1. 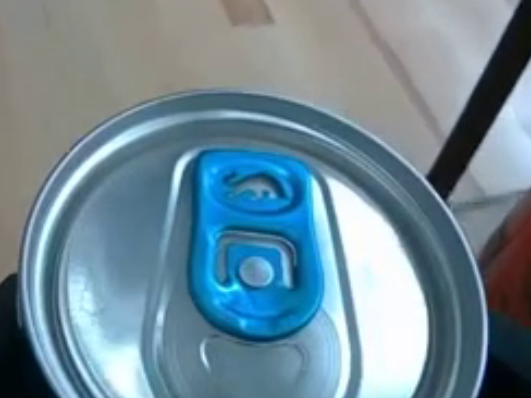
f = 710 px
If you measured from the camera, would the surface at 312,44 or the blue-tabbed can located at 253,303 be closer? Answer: the blue-tabbed can located at 253,303
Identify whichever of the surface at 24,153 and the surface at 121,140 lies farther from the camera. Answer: the surface at 24,153
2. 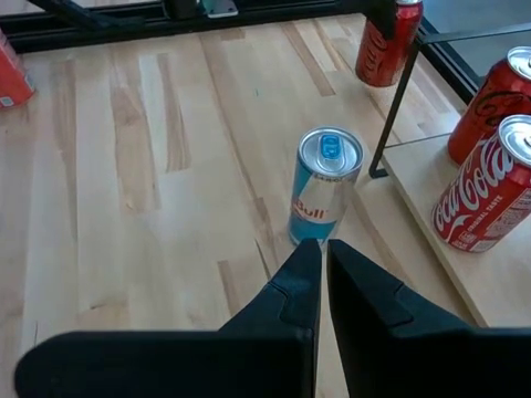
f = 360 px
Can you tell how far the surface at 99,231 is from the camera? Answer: 39.0 cm
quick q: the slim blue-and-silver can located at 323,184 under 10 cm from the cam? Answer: no
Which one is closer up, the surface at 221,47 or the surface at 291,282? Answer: the surface at 291,282
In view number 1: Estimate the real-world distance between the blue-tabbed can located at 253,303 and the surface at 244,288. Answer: 0.2 cm
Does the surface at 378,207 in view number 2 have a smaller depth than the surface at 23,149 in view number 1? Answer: no
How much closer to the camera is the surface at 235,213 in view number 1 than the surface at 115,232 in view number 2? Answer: 30.8 cm
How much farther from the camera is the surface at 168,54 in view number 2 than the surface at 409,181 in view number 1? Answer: 47.4 cm
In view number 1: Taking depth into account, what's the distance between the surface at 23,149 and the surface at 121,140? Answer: 21.8 cm
